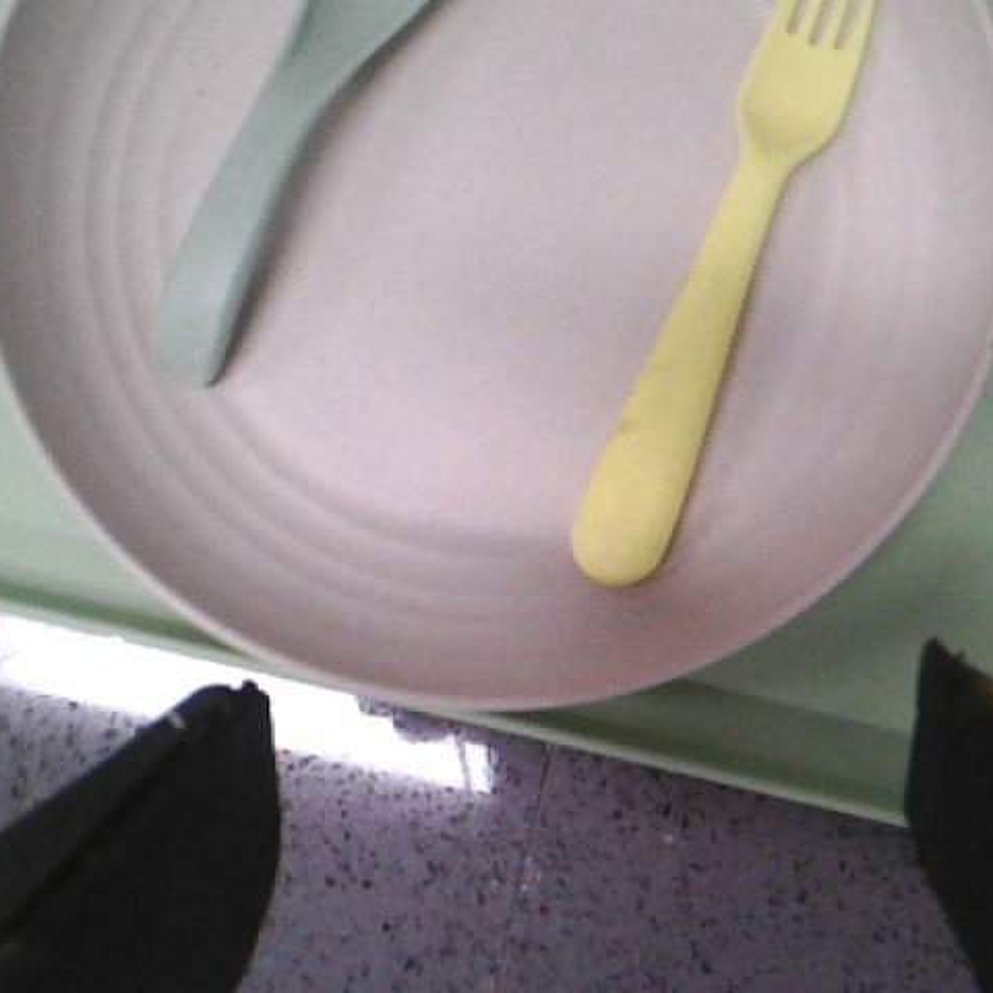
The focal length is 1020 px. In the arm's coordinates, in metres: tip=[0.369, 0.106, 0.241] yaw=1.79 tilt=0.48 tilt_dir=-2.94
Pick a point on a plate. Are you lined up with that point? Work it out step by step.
Plate: pixel (350, 507)
Where the gripper would land: (587, 683)
Gap right in the image ≈ -0.054 m
Gap up in the image ≈ 0.040 m
Image right, in the arm's axes = (cos(yaw), sin(yaw)) = (cos(1.79), sin(1.79)) = (-0.217, 0.976)
Image up, in the arm's axes = (-sin(yaw), cos(yaw)) = (-0.976, -0.217)
Move = gap right × image right + gap up × image up = -0.054 × (-0.217, 0.976) + 0.040 × (-0.976, -0.217) = (-0.027, -0.061) m
New position = tip + move = (0.369, 0.106) + (-0.027, -0.061) = (0.342, 0.045) m
Length of the move = √((-0.027)² + (-0.061)²) = 0.067 m
Lined up (within 0.02 m)? 0.067 ≥ 0.02, so no
